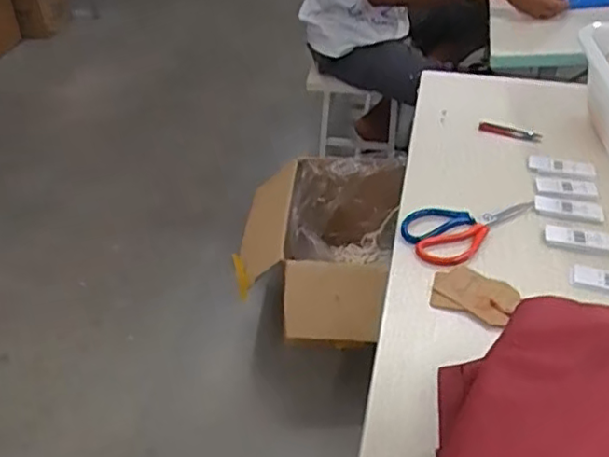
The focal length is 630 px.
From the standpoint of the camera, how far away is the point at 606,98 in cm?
90.0

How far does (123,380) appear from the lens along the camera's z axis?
168.0cm

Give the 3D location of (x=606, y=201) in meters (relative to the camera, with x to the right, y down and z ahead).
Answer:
(0.416, -0.037, 0.860)

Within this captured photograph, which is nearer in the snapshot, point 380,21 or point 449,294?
point 449,294

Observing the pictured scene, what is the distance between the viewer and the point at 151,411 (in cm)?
166.5

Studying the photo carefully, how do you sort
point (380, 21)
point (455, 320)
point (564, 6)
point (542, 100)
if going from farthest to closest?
point (380, 21)
point (564, 6)
point (542, 100)
point (455, 320)

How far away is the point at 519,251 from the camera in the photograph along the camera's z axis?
2.622ft

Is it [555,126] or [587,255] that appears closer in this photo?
[587,255]

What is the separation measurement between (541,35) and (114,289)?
1283 mm

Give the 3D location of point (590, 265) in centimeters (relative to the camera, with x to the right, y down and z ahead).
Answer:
(35.6, 4.6, 77.6)

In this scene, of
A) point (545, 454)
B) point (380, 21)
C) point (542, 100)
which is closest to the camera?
point (545, 454)

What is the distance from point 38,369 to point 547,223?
1.369 meters

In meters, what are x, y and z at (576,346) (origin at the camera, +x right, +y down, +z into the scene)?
(0.206, 0.089, 0.473)

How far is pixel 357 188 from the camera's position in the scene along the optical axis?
5.699ft

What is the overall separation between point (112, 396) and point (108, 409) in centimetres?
3.4

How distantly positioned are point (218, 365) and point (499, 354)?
1278 millimetres

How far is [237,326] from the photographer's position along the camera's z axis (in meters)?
1.691

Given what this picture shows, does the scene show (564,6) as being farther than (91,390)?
No

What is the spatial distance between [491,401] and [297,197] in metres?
1.211

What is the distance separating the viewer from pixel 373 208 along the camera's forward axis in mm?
1785

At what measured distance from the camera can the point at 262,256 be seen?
6.103 feet

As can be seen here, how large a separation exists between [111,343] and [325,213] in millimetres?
683

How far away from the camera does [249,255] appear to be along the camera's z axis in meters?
1.839
